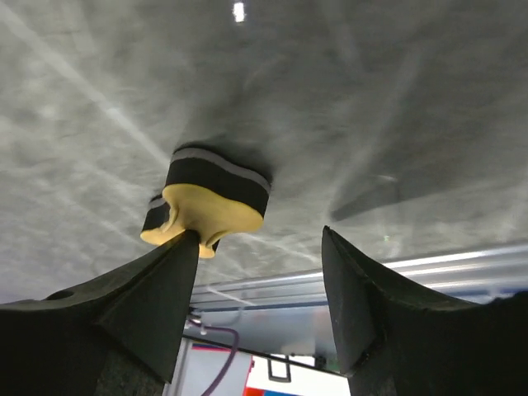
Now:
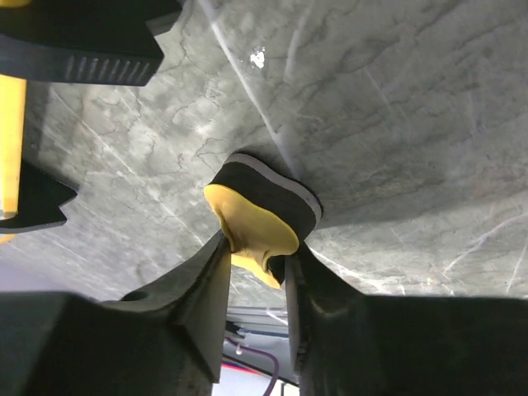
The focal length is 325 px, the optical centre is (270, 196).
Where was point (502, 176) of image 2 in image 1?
[318, 126]
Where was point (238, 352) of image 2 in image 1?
[203, 333]
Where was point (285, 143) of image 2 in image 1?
[127, 117]
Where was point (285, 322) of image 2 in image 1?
[230, 296]
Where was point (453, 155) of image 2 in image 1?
[268, 111]
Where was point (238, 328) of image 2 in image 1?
[193, 309]
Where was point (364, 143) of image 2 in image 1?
[191, 109]
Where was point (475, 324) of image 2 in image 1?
on the gripper
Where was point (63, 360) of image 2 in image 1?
on the gripper
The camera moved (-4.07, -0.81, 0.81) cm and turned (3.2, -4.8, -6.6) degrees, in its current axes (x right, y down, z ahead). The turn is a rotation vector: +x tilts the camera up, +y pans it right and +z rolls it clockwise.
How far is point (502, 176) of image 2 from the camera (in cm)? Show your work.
In image 1: (318, 126)
Lens distortion: small
Without the rotation = (318, 126) rotated by (-3.2, 4.8, 6.6) degrees = (352, 151)
Disparity in x = 352 − 502 = -150 px
Pixels from centre = 352 − 270 = 82 px
Depth = (focal length × move right − pixels from centre × move ahead) ÷ disparity = (325 × (-4.07) − 82 × 0.81) ÷ (-150) = (-1322.75 − 66.42) ÷ (-150) = -1389.17 ÷ (-150) = 9.3 cm
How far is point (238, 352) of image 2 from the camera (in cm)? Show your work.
In image 1: (203, 333)
Lens distortion: small
Without the rotation = (203, 333) rotated by (-3.2, 4.8, 6.6) degrees = (213, 345)
Disparity in x = 213 − 238 = -25 px
Pixels from centre = 213 − 270 = -57 px
Depth = (focal length × move right − pixels from centre × move ahead) ÷ disparity = (325 × (-4.07) − (-57) × 0.81) ÷ (-25) = (-1322.75 − (-46.17)) ÷ (-25) = -1276.58 ÷ (-25) = 51.1 cm
